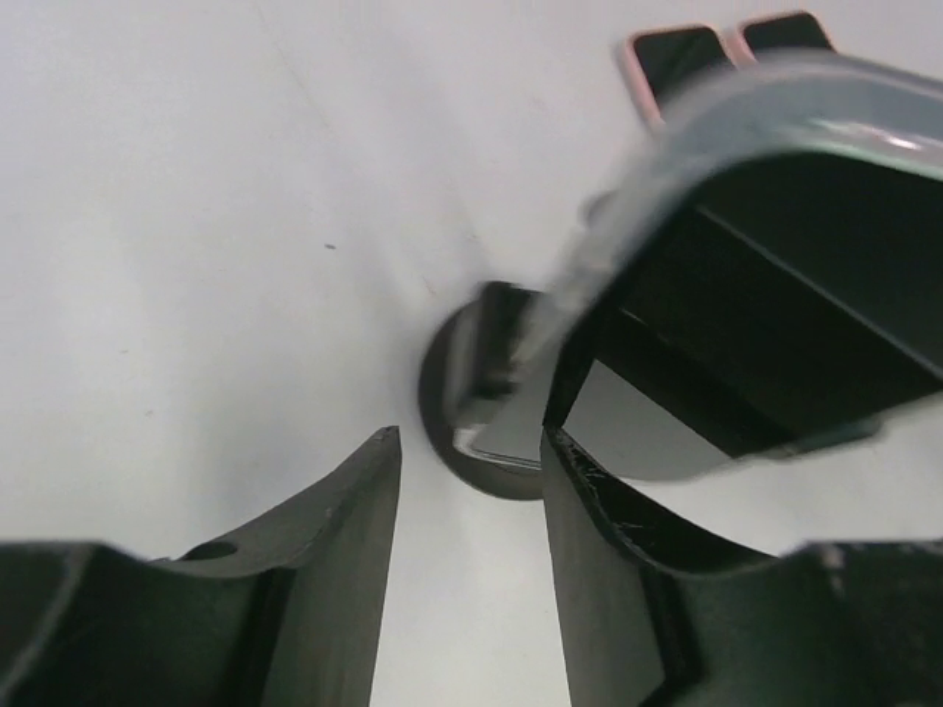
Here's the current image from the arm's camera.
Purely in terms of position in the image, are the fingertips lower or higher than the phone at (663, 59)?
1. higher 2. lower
2

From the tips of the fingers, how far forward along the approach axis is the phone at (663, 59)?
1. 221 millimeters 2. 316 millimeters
2

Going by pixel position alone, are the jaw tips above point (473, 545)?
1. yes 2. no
1

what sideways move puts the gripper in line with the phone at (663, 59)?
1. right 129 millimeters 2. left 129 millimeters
1

